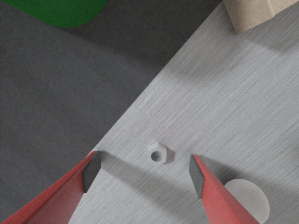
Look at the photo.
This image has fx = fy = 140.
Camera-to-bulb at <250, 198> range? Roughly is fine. Somewhere near 0.11 m.
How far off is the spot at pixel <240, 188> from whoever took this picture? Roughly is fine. Estimated at 0.12 m.
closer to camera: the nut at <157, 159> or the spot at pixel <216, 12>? I'd say the spot at pixel <216, 12>.
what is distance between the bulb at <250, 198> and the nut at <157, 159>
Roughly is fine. Straight line: 0.08 m.
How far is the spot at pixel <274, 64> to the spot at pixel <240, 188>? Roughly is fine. Straight line: 0.10 m.
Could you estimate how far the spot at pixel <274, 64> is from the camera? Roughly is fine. Approximately 0.11 m.
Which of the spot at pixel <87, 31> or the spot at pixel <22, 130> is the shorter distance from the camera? It looks like the spot at pixel <87, 31> is nearer.
